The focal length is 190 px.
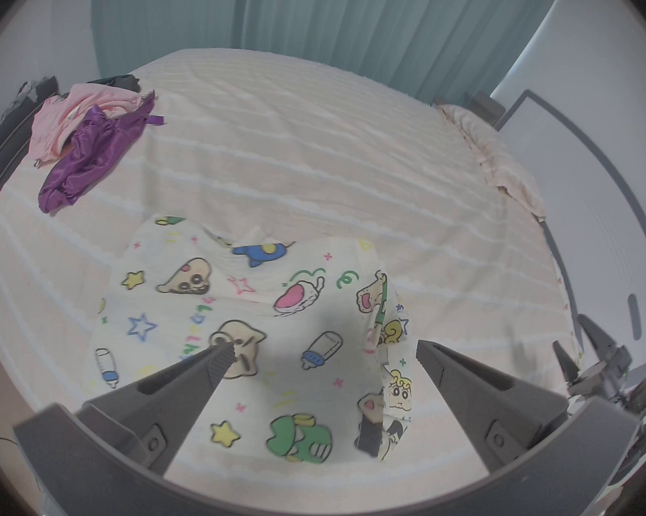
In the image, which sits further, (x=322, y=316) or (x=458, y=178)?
(x=458, y=178)

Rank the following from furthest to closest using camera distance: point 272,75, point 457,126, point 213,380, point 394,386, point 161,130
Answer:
point 457,126 → point 272,75 → point 161,130 → point 394,386 → point 213,380

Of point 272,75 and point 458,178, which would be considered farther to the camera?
point 272,75

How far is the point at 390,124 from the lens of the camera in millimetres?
473

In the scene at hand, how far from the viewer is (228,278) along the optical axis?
0.166 metres

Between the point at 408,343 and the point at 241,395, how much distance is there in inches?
7.20

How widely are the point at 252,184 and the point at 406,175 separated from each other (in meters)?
0.298

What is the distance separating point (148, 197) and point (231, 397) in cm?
26.2

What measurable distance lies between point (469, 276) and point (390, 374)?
226 millimetres

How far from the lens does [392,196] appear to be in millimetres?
316

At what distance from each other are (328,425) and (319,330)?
7.3 cm

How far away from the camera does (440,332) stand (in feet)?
0.741

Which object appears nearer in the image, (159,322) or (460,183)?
(159,322)

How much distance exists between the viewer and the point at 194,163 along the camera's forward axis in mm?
246

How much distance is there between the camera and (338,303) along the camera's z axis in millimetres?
169

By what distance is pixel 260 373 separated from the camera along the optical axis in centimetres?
13.2

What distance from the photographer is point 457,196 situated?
38.5 cm

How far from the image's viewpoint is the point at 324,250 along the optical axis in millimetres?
186

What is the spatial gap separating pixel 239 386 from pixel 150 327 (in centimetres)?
8.4

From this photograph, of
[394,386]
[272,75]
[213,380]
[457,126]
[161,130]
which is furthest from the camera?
[457,126]

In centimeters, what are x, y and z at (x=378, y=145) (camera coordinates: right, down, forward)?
(12.4, -25.2, 38.8)

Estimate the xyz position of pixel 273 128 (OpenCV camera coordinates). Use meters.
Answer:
(-0.096, -0.249, 0.324)

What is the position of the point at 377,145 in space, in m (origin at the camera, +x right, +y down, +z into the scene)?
(0.123, -0.250, 0.387)
